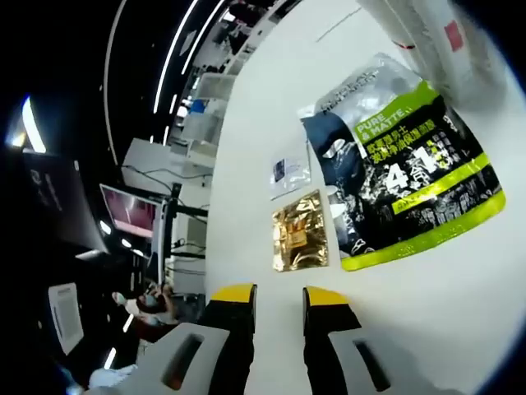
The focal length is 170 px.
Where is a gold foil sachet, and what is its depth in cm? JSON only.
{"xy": [300, 230], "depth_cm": 15.2}
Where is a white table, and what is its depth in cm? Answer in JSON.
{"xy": [271, 99], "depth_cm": 26.5}
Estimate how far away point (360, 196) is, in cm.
10.5
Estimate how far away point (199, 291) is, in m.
1.47
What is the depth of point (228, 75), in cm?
122.4
